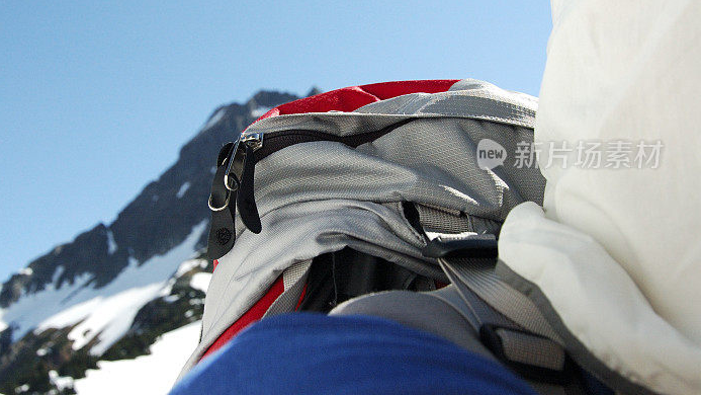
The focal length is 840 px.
<question>Can you estimate how far the backpack zipper seen at column 244, row 176 is from the plastic buckle seen at column 524, row 367?
a. 390 millimeters
b. 196 millimeters
c. 277 millimeters
d. 549 millimeters</question>
<answer>c.</answer>
<question>The plastic buckle seen at column 524, row 367 or the backpack zipper seen at column 244, row 176: which one is farther away from the camera?
a. the plastic buckle
b. the backpack zipper</question>
<answer>b.</answer>
<question>How long is the plastic buckle seen at column 524, row 367 from one end to the other?
a. 127 millimeters
b. 78 millimeters
c. 29 millimeters
d. 47 millimeters</question>
<answer>d.</answer>
